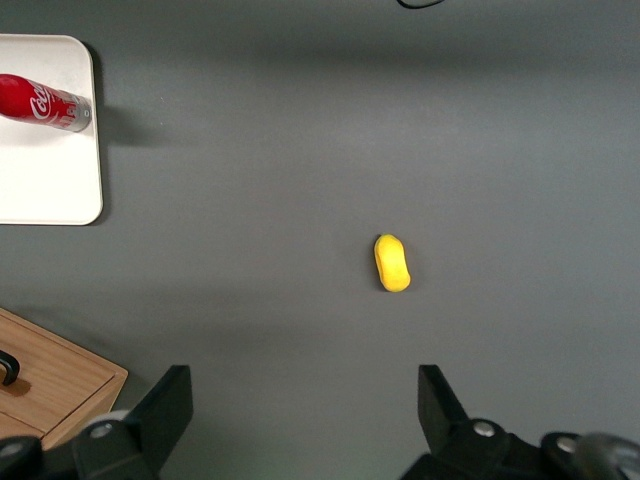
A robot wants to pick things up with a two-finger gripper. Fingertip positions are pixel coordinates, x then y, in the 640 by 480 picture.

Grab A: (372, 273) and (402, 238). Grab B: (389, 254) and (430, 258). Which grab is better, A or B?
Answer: A

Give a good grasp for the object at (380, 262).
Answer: [[370, 266], [409, 257]]

